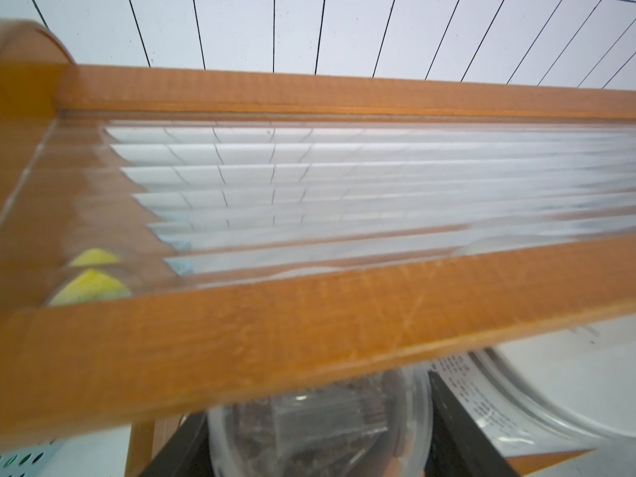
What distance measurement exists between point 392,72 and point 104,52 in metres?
0.329

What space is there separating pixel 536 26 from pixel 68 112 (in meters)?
0.499

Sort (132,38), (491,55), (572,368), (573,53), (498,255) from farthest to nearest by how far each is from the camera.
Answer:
1. (573,53)
2. (491,55)
3. (132,38)
4. (572,368)
5. (498,255)

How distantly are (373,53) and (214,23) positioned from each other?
0.600 feet

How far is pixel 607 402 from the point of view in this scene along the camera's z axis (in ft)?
0.301

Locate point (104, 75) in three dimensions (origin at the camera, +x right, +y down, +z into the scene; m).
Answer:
(-0.084, -0.060, 0.100)

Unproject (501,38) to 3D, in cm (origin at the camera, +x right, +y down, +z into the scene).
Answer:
(23.4, -24.0, 35.5)

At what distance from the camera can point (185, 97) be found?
0.101 metres

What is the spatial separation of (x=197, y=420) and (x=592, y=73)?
2.208 ft

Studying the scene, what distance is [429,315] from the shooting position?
2.32 inches

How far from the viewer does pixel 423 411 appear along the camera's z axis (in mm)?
80

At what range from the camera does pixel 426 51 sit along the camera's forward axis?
338 millimetres

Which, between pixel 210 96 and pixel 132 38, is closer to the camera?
pixel 210 96

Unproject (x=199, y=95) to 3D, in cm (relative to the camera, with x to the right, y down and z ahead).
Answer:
(-4.7, -5.3, 10.3)

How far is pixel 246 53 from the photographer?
306 mm

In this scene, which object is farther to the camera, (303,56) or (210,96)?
(303,56)

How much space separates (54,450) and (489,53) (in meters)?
0.641

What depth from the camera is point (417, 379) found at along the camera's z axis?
0.083 m

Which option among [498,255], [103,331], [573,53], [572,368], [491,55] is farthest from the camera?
[573,53]

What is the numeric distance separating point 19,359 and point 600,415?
0.154 meters

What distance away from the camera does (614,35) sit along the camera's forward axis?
1.320 feet

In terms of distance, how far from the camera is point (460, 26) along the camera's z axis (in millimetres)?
326

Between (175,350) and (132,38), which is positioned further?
(132,38)
